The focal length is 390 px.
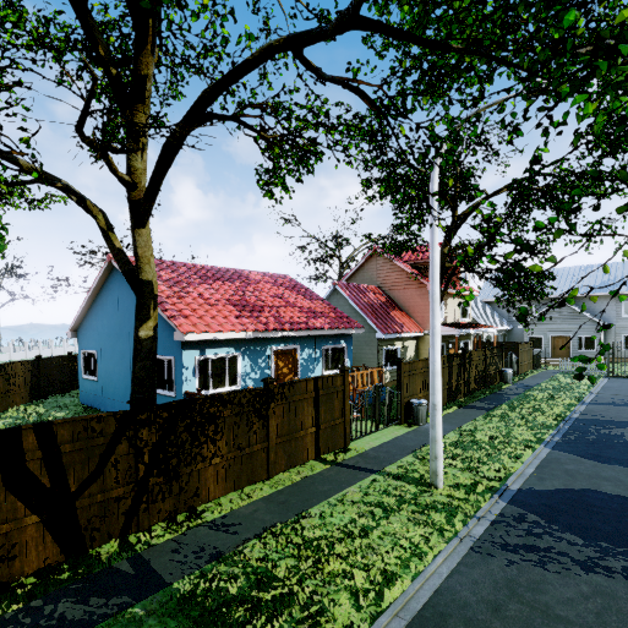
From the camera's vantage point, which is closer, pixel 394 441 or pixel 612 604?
pixel 612 604

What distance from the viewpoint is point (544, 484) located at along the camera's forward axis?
9.80 meters

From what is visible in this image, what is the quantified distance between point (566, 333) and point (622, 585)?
34991 mm

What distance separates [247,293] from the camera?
18.3m

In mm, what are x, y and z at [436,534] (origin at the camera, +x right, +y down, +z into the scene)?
(2375, 4304, 7403)

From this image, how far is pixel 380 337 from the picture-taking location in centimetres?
2284

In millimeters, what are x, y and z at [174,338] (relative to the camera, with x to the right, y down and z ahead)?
(-4690, 866, 13059)

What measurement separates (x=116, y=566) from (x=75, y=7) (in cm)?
998

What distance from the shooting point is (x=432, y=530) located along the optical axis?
295 inches

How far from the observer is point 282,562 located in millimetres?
6460

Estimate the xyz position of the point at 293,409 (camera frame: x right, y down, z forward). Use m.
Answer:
(-0.58, 2.68, 10.70)

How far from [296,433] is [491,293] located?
1526 inches

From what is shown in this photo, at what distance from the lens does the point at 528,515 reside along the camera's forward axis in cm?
816

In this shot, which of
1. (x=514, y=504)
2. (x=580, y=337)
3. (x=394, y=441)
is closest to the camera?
(x=514, y=504)

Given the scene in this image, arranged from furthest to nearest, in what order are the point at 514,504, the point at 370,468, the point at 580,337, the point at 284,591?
the point at 580,337 → the point at 370,468 → the point at 514,504 → the point at 284,591

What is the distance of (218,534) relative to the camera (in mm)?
7316

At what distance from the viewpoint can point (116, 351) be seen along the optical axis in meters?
16.8

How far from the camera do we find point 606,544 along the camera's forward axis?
7.06 metres

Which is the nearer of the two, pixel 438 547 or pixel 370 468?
pixel 438 547

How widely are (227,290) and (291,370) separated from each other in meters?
4.60

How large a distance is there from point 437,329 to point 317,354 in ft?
31.8

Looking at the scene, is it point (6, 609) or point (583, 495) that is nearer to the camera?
point (6, 609)

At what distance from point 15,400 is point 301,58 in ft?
68.7
